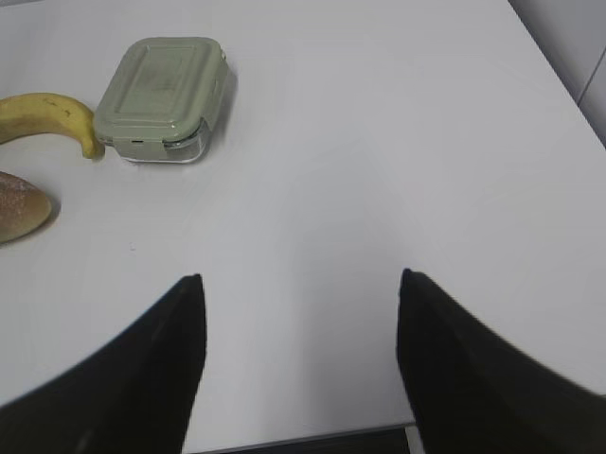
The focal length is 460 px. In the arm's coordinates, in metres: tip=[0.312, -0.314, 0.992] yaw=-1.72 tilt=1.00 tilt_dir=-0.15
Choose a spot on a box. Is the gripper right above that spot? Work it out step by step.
Box: pixel (160, 94)
Going straight down, the gripper lands at: (296, 429)
Offset right in the image ≈ -0.120 m
Offset up in the image ≈ 0.275 m
Image right, in the arm's axes = (cos(yaw), sin(yaw)) = (cos(-1.72), sin(-1.72)) = (-0.149, -0.989)
Image up, in the arm's axes = (-sin(yaw), cos(yaw)) = (0.989, -0.149)
Move = offset right × image right + offset up × image up = -0.120 × (-0.149, -0.989) + 0.275 × (0.989, -0.149) = (0.290, 0.078) m
New position = tip + move = (0.312, -0.314) + (0.290, 0.078) = (0.602, -0.236) m
Length of the move = √(0.290² + 0.078²) = 0.300 m
Lined up (within 0.02 m)? 0.300 ≥ 0.02, so no
